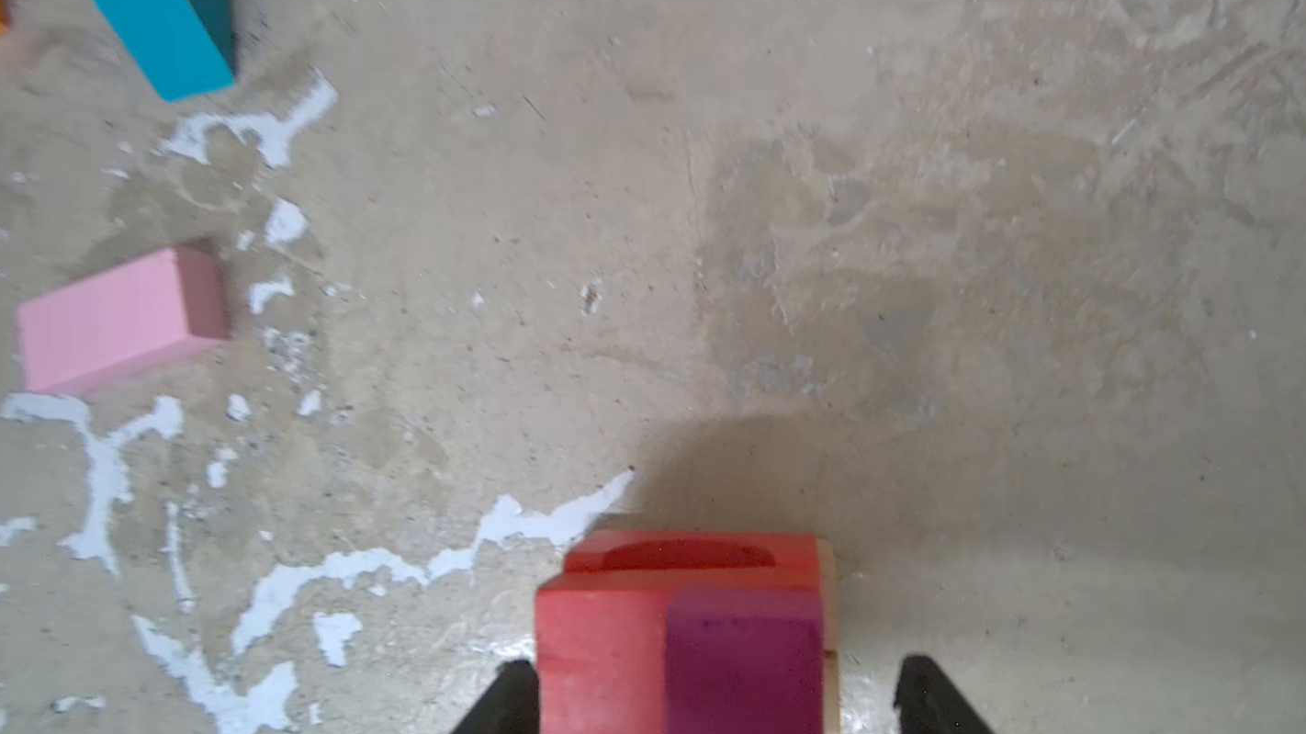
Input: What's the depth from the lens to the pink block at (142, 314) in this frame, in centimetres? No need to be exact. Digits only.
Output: 20
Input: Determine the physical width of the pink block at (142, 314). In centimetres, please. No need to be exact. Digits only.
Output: 3
